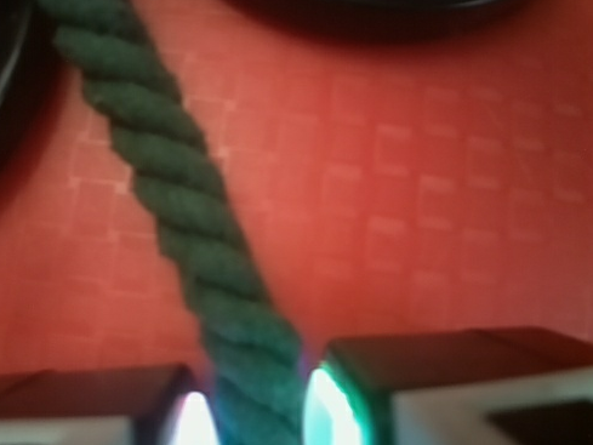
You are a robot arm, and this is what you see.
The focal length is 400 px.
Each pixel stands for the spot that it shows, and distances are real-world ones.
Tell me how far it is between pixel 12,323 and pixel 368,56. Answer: 3.0 inches
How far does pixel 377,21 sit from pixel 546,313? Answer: 2.3 inches
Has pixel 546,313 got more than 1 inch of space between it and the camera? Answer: Yes
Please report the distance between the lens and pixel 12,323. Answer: 2.4 inches
